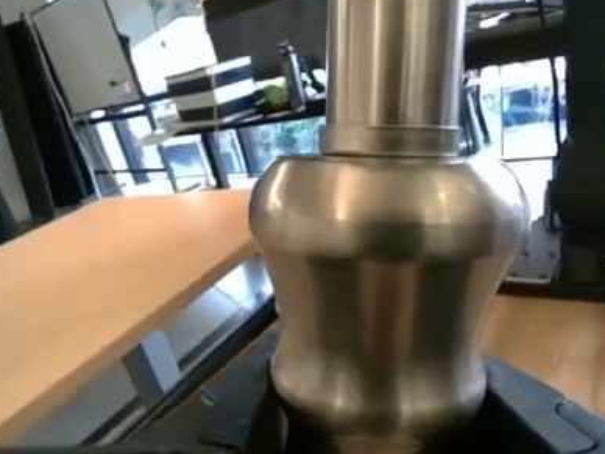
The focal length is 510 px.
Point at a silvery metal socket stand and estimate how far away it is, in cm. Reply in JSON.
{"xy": [389, 220], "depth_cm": 6.6}
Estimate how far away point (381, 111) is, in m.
0.07
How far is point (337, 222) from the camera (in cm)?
6.8
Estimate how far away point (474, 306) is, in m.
0.07
